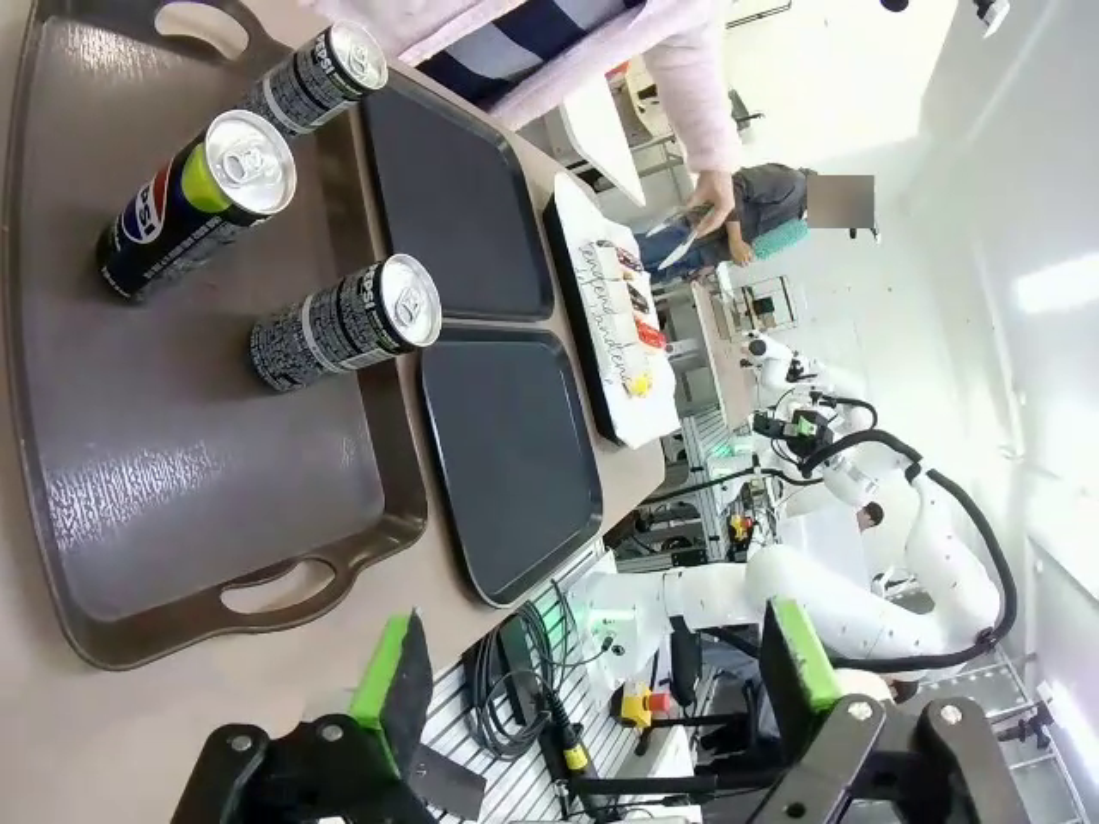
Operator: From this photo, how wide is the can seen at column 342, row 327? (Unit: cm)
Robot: 4.8 cm
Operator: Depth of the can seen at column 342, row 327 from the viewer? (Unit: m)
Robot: 0.312 m
